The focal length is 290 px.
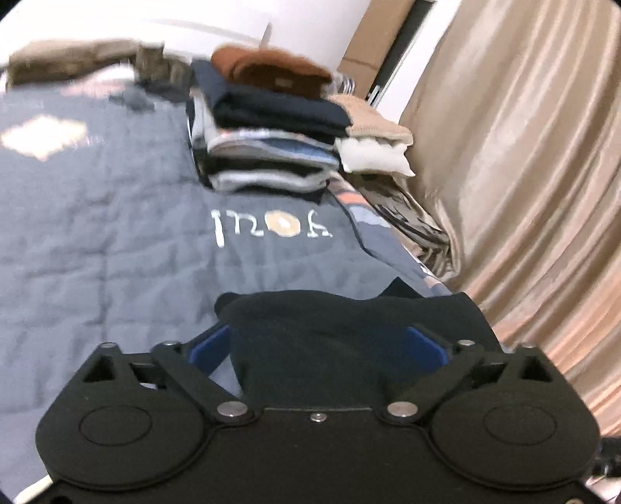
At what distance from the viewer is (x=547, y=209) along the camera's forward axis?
776 mm

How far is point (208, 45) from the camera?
3.650 feet

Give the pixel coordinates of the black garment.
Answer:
(334, 337)

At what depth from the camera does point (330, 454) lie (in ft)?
0.151

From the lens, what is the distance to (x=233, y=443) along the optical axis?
0.048 metres

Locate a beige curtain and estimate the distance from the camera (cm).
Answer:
[535, 163], 80.2 cm

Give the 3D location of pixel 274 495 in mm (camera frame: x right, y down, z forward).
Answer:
(-7, 40, 36)

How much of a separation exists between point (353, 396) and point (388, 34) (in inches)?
68.90

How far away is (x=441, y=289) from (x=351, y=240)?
0.559ft

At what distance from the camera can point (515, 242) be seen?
871 millimetres

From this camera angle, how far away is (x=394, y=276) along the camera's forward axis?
43.3 centimetres

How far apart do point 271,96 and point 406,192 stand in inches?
40.49

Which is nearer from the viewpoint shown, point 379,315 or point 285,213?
point 379,315

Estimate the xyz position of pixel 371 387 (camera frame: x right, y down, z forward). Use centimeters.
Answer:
(3.9, 9.8, 19.7)

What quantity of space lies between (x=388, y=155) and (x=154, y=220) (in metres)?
1.096

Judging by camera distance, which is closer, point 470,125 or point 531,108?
point 531,108

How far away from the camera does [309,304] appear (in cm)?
24.6

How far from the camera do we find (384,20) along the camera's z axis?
1.227m

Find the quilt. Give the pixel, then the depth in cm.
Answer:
(97, 240), 24.4 cm

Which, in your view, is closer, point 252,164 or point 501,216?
point 252,164
